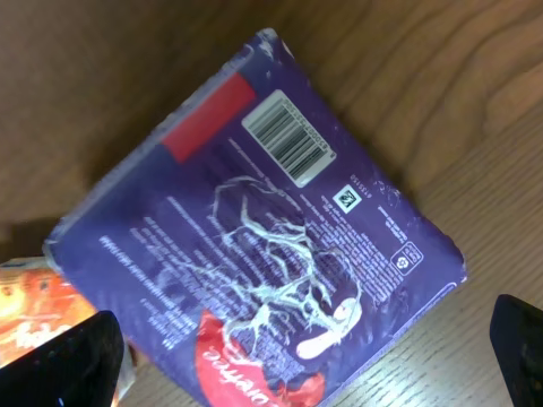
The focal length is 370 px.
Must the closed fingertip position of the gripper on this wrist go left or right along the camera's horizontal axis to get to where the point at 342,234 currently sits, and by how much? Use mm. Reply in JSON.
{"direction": "right", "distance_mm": 22}

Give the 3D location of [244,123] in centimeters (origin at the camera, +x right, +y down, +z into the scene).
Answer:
(-1.0, -3.0, 14.1)

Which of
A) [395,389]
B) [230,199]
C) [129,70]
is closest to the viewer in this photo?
[230,199]

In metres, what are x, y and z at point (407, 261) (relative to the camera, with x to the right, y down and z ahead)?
(0.055, 0.023, 0.144)

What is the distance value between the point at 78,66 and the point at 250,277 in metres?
0.14

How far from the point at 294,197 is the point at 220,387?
0.273 ft

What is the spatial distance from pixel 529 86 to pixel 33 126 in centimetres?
25.7

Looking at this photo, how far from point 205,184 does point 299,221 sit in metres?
0.04

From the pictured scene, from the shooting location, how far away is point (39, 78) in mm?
186

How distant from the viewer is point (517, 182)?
192 mm

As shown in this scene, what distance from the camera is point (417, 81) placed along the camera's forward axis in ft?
0.61

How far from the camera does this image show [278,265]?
0.474 feet

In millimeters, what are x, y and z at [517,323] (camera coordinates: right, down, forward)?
(57, 28, 81)

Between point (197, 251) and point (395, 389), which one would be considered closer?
point (197, 251)

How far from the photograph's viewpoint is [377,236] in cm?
14.3

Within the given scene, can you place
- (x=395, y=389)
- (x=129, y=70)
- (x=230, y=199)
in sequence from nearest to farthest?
(x=230, y=199) → (x=129, y=70) → (x=395, y=389)

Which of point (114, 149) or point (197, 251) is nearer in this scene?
point (197, 251)

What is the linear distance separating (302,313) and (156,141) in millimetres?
88

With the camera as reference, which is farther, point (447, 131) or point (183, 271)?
point (447, 131)

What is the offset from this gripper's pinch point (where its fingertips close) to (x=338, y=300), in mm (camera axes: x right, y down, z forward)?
(21, 4, 51)

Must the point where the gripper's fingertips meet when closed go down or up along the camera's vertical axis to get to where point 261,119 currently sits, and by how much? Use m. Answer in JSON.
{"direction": "up", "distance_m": 0.066}

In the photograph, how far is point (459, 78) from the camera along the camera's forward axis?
185mm

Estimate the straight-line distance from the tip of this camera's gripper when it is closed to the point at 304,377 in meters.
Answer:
0.07

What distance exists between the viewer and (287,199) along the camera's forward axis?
14.2 cm

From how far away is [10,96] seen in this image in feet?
0.61

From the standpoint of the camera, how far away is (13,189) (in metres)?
0.19

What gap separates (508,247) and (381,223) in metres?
0.10
